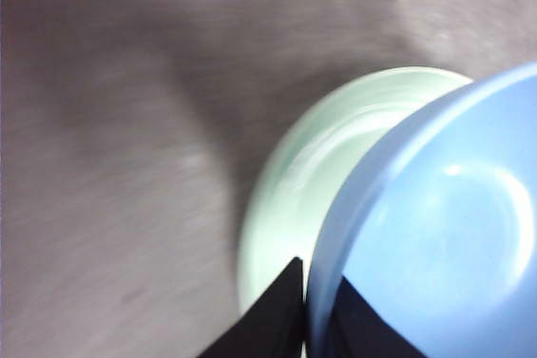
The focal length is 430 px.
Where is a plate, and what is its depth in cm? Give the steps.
Pixel: (305, 174)
Edge pixels: (237, 290), (408, 68)
Apparent size = √((408 - 237)² + (290 - 68)²) = 280 px
Real size ≈ 15.2 cm
Distance from the camera = focal length · real size / apparent size = 430 · 15.2 / 280 = 23.3 cm
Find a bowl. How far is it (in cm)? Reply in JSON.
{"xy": [475, 242], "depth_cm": 17.1}
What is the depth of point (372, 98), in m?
0.24
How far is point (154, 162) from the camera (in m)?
0.21
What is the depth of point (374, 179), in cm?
9.1
